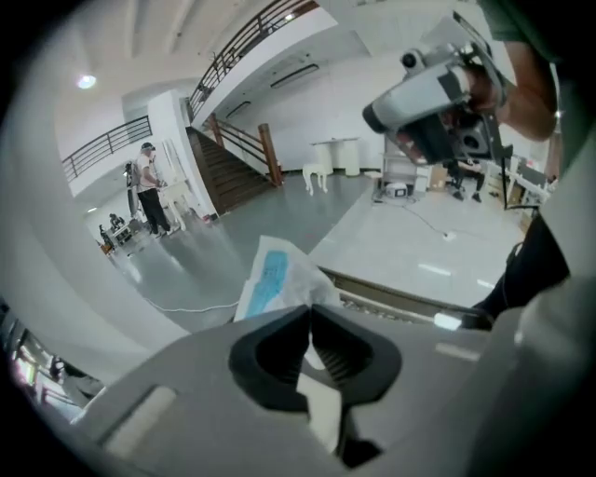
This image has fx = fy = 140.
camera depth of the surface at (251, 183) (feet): 9.1
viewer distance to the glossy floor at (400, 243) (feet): 4.4
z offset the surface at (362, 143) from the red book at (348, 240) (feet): Not visible
